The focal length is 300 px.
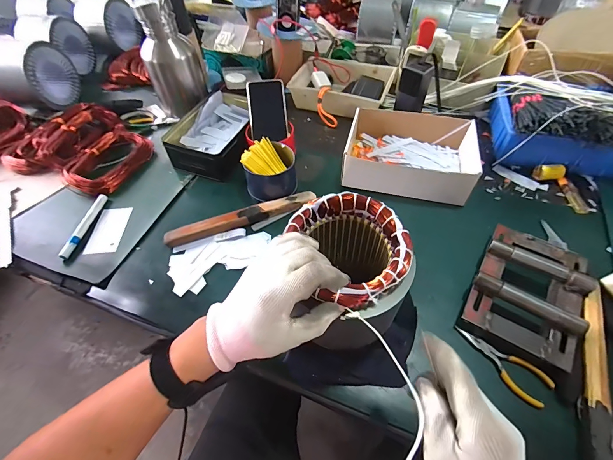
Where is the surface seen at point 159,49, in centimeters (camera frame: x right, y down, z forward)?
(-33.1, -40.7, 67.9)

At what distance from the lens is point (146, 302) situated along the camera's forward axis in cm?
47.8

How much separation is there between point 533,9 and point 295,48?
92.2 cm

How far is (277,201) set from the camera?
1.892ft

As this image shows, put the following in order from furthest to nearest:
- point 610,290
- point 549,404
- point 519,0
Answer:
1. point 519,0
2. point 610,290
3. point 549,404

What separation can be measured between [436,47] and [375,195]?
1.528 ft

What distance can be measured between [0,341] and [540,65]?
201.7 centimetres

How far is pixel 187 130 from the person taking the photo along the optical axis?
2.272 feet

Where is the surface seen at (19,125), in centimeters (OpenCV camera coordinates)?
(-69.8, -25.3, 73.3)

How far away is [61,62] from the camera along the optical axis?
796 millimetres

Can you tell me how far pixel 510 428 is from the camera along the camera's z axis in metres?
0.222

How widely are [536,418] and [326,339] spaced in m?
0.273

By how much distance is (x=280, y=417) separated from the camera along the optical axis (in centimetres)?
51.8

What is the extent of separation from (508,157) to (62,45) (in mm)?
1201

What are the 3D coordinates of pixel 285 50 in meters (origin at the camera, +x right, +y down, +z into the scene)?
(-0.054, -0.453, 0.763)

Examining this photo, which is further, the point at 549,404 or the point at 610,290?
the point at 610,290

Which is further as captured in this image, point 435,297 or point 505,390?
point 435,297

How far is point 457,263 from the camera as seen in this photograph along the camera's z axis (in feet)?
1.678

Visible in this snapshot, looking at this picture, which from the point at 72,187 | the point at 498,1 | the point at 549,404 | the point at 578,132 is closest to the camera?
the point at 549,404

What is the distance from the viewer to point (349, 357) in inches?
15.45

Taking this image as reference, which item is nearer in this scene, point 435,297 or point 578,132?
point 435,297

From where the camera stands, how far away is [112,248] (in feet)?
1.787

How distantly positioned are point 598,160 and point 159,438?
1.425m
